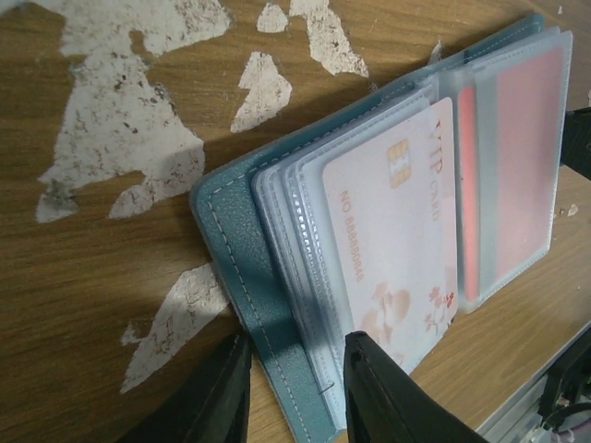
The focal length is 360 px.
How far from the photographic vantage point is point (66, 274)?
67 millimetres

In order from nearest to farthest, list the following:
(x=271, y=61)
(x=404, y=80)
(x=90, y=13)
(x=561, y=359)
1. (x=90, y=13)
2. (x=271, y=61)
3. (x=404, y=80)
4. (x=561, y=359)

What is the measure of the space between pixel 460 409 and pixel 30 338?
0.22 metres

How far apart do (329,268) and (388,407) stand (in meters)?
0.04

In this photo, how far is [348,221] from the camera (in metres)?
0.09

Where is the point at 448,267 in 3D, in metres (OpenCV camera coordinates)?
(0.055, 0.015, 0.129)

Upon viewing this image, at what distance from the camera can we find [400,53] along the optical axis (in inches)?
4.10

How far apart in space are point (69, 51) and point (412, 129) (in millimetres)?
79

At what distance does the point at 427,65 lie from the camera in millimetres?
112

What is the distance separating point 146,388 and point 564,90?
0.17 meters

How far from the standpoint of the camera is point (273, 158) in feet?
0.27

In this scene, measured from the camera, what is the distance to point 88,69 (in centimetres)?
6.1

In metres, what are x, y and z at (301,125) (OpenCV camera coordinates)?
(0.002, -0.025, 0.090)

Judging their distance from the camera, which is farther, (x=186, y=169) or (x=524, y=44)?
(x=524, y=44)

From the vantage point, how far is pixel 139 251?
74 millimetres

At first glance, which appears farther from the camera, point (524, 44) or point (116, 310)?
point (524, 44)

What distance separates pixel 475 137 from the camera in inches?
4.57
